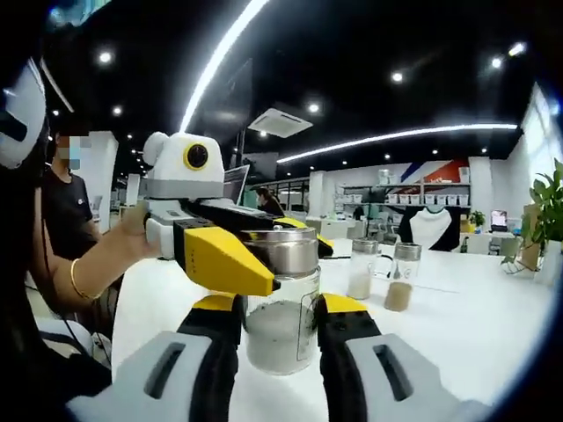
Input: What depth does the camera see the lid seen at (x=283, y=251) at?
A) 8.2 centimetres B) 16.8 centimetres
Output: A) 8.2 centimetres
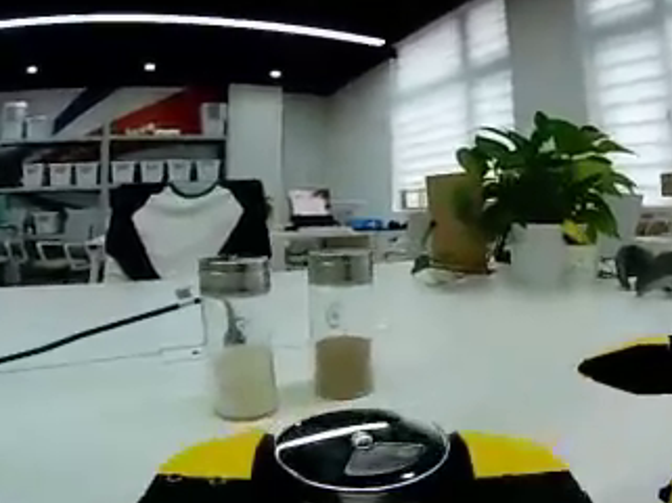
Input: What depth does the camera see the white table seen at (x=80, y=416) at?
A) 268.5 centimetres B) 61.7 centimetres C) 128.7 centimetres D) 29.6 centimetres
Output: D) 29.6 centimetres
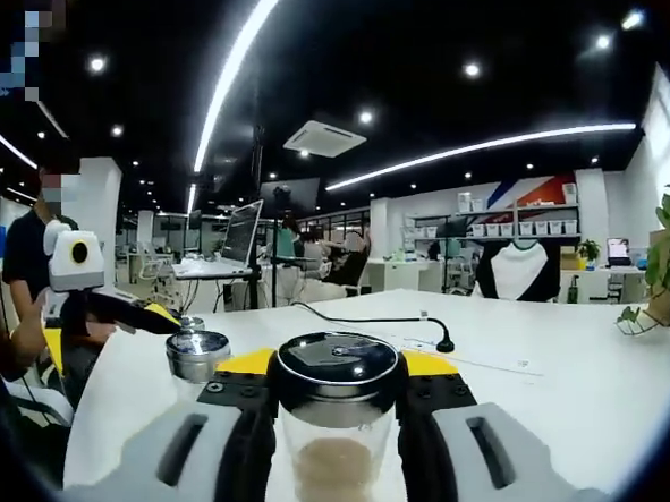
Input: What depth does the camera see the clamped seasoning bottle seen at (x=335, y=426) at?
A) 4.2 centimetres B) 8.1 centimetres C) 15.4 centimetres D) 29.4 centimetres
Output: B) 8.1 centimetres
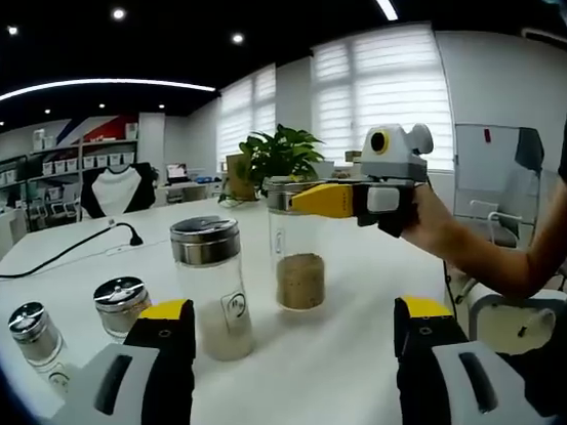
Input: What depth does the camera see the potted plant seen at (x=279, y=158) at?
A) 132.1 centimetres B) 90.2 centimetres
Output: B) 90.2 centimetres
